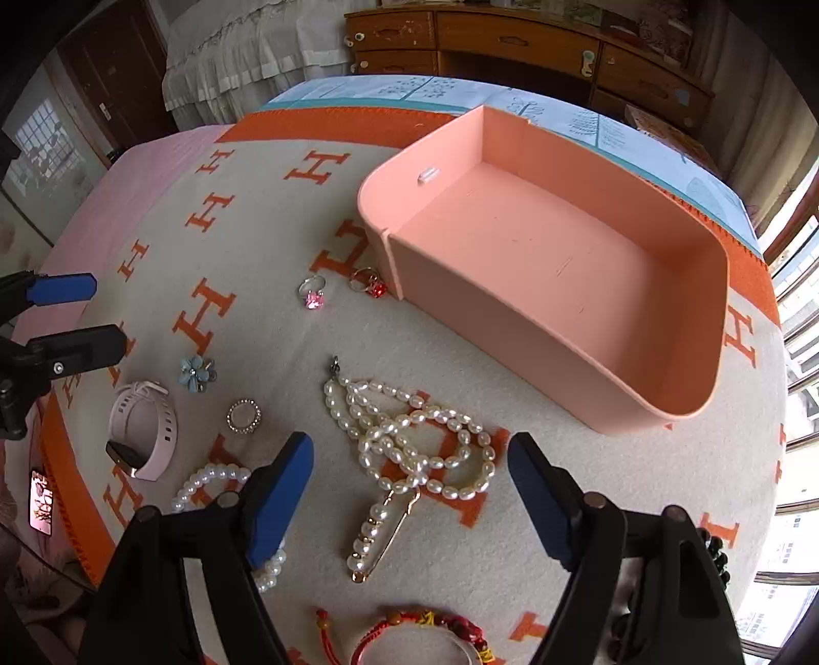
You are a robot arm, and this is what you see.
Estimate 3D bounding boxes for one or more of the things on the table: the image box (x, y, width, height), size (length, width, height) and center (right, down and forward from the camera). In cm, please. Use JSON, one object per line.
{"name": "blue flower ring", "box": [178, 354, 39, 39], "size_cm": [2.1, 1.9, 1.6], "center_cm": [-11.7, 2.2, 14.4]}

